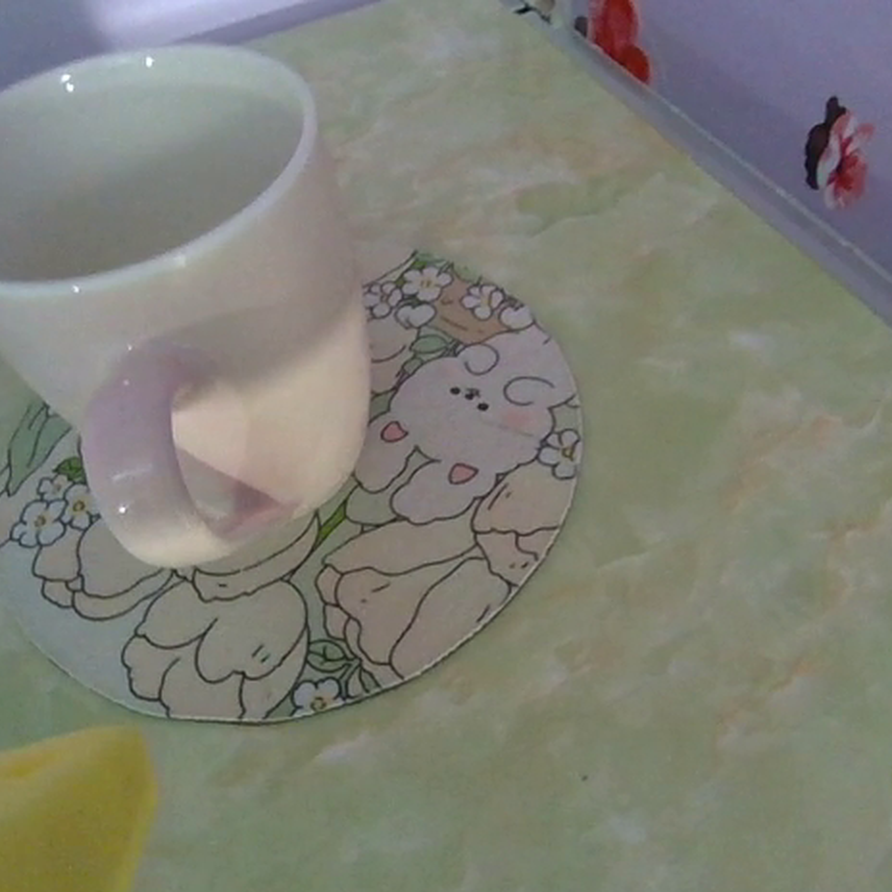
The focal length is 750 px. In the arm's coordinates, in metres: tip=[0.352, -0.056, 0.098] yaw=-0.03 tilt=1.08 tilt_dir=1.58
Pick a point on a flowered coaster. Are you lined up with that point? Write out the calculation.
Flowered coaster: pixel (352, 600)
Going straight down, the gripper lands at: (555, 869)
Gap right in the picture ~ -0.050 m
Gap up in the picture ~ 0.066 m
Picture right, in the arm's axes = (cos(yaw), sin(yaw)) = (cos(-0.03), sin(-0.03)) = (1.000, -0.030)
Picture up, in the arm's axes = (-sin(yaw), cos(yaw)) = (0.030, 1.000)
Move = gap right * picture right + gap up * picture up = -0.050 * (1.000, -0.030) + 0.066 * (0.030, 1.000) = (-0.048, 0.068) m
Target = tip + move = (0.352, -0.056) + (-0.048, 0.068) = (0.304, 0.012) m
Length of the move = sqrt((-0.048)**2 + 0.068**2) = 0.083 m
Lined up (within 0.02 m)? 0.083 >= 0.02, so no
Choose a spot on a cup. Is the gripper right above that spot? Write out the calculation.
Cup: pixel (129, 220)
Going straight down, the gripper lands at: (555, 869)
Gap right in the picture ~ -0.094 m
Gap up in the picture ~ 0.132 m
Picture right, in the arm's axes = (cos(yaw), sin(yaw)) = (cos(-0.03), sin(-0.03)) = (1.000, -0.030)
Picture up, in the arm's axes = (-sin(yaw), cos(yaw)) = (0.030, 1.000)
Move = gap right * picture right + gap up * picture up = -0.094 * (1.000, -0.030) + 0.132 * (0.030, 1.000) = (-0.090, 0.135) m
Target = tip + move = (0.352, -0.056) + (-0.090, 0.135) = (0.262, 0.079) m
Length of the move = sqrt((-0.090)**2 + 0.135**2) = 0.162 m
Lined up (within 0.02 m)? 0.162 >= 0.02, so no
